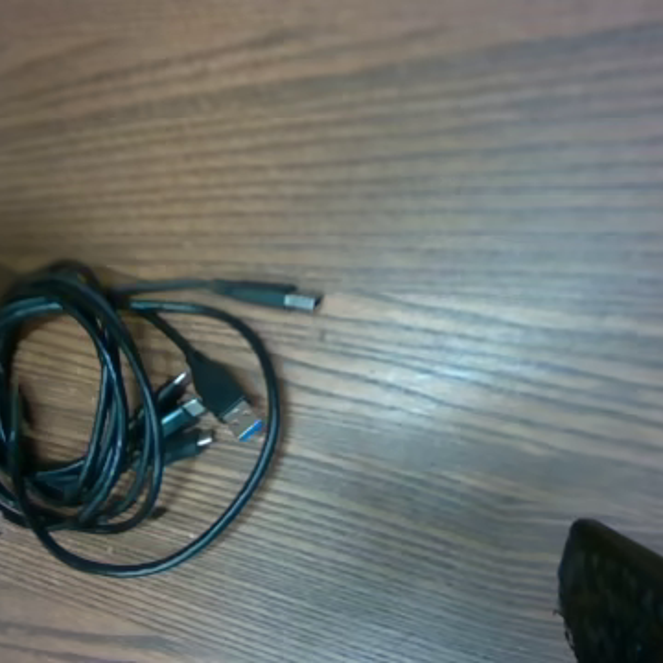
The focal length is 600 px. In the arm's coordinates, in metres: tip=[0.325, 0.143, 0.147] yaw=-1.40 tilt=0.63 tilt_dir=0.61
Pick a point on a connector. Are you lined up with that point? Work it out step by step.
Connector: pixel (277, 295)
Spot straight below the gripper: (391, 463)
Offset right in the picture ~ -0.049 m
Offset up in the picture ~ 0.070 m
Picture right, in the arm's axes = (cos(yaw), sin(yaw)) = (cos(-1.40), sin(-1.40)) = (0.170, -0.985)
Picture up, in the arm's axes = (-sin(yaw), cos(yaw)) = (0.985, 0.170)
Move = offset right * picture right + offset up * picture up = -0.049 * (0.170, -0.985) + 0.070 * (0.985, 0.170) = (0.061, 0.060) m
New position = tip + move = (0.325, 0.143) + (0.061, 0.060) = (0.386, 0.203) m
Length of the move = sqrt(0.061**2 + 0.060**2) = 0.086 m
Lined up (within 0.02 m)? 0.086 >= 0.02, so no
